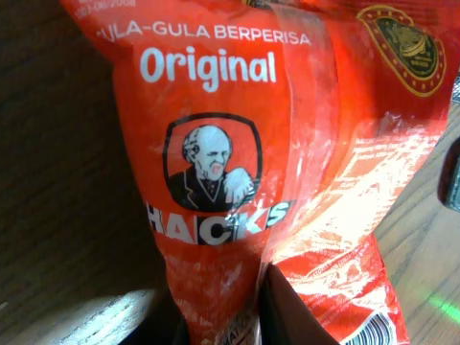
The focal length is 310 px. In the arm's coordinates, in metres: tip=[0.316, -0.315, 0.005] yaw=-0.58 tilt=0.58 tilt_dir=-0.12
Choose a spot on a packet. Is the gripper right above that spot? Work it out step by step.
Packet: pixel (284, 97)
Where the gripper would land: (222, 282)
Error right in the picture ≈ 0.003 m
Error up in the picture ≈ 0.054 m
Picture right, in the arm's axes = (cos(yaw), sin(yaw)) = (cos(-0.58), sin(-0.58)) = (0.836, -0.548)
Picture up, in the arm's axes = (-sin(yaw), cos(yaw)) = (0.548, 0.836)
Move = error right · picture right + error up · picture up = 0.003 · (0.836, -0.548) + 0.054 · (0.548, 0.836) = (0.032, 0.043) m
Goal = tip + move = (0.316, -0.315) + (0.032, 0.043) = (0.348, -0.272) m
Length of the move = √(0.032² + 0.043²) = 0.054 m
Lined up (within 0.02 m)? 0.054 ≥ 0.02, so no
